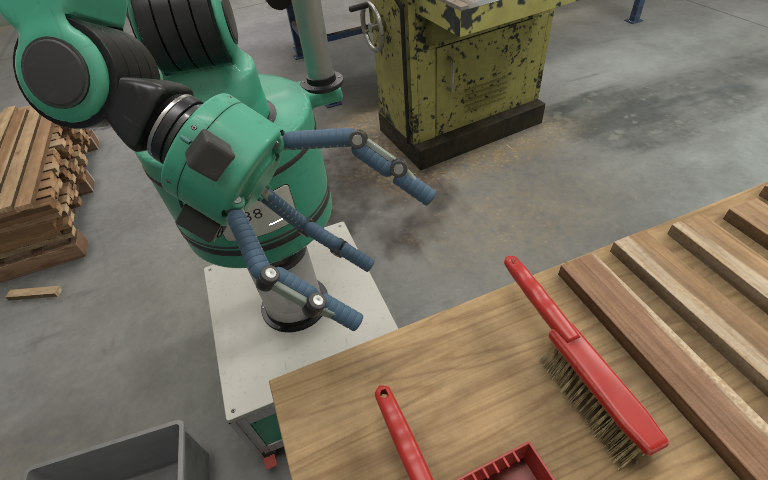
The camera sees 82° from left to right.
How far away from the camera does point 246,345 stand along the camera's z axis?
3.952 ft

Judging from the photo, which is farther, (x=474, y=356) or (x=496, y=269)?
(x=496, y=269)

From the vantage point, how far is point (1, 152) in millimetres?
2060

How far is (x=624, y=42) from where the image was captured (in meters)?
2.991

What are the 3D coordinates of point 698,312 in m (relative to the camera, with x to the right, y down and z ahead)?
(0.424, 0.098, 0.594)

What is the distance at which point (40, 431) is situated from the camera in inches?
55.84

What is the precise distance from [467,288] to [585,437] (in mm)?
1157

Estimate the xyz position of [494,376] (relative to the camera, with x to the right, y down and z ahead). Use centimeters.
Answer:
(14.5, 18.0, 57.9)

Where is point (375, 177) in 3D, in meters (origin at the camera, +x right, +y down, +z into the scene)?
(-0.042, -0.311, 2.190)

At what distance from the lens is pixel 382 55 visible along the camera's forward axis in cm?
206.9

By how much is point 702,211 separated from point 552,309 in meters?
0.407

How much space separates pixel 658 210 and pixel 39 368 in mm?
2493

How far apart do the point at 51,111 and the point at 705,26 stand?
12.914 feet

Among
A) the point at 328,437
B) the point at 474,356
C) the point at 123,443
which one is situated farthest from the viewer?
the point at 123,443

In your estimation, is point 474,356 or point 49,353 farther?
point 49,353

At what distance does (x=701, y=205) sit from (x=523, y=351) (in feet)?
5.723

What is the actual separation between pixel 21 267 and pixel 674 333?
2.334 metres

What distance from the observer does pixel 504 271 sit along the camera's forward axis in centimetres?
171.3

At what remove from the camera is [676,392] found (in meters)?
0.524

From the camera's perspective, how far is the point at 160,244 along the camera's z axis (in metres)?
1.983

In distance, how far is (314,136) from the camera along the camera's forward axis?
369 mm

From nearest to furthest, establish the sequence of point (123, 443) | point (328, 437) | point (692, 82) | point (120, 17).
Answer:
point (120, 17) → point (328, 437) → point (123, 443) → point (692, 82)

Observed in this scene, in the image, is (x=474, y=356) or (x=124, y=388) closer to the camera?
(x=474, y=356)
